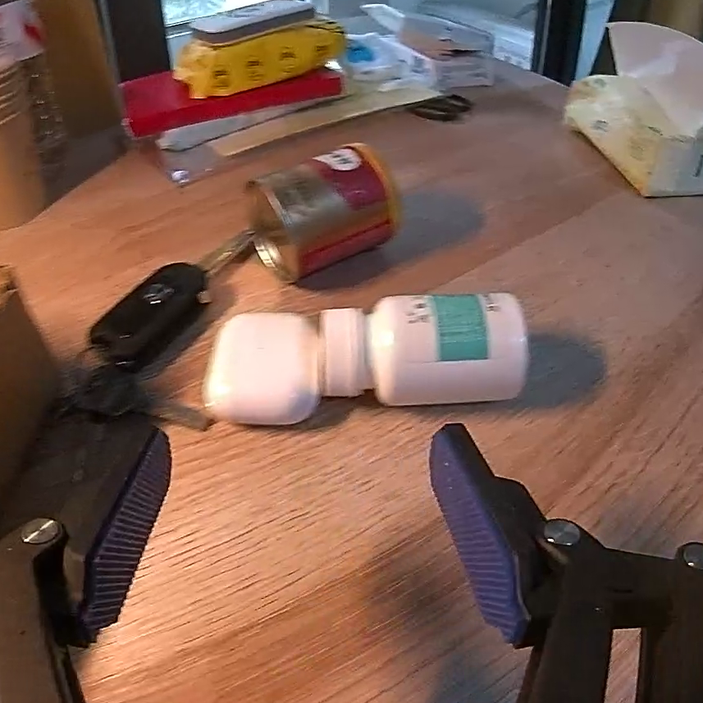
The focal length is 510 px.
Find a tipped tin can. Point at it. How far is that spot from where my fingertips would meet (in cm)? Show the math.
Where the fingertips would meet: pixel (302, 436), depth ≈ 12.9 cm
Tipped tin can: pixel (327, 208), depth ≈ 23.0 cm
Forward = object depth - fingertip depth = 23.0 - 12.9 = 10.1 cm
Right of the fingertips ≈ 1.2 cm
Down from the fingertips ≈ -7.7 cm
Total distance = √(forward² + right² + down²) = √(10.1² + 1.2² + (-7.7)²) = 12.8 cm
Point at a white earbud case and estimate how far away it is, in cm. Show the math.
Position in the image: (262, 368)
Edge pixels: (206, 369), (319, 369)
Apparent size = 319 - 206 = 113 px
Real size ≈ 4.5 cm
Depth = focal length · real size / apparent size = 510 · 4.5 / 113 = 20.3 cm
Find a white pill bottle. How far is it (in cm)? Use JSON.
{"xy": [438, 348], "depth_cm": 17.3}
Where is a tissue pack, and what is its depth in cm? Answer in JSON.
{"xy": [647, 139], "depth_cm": 27.9}
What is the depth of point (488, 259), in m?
0.264
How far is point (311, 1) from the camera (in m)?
1.999
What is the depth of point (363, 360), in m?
0.183
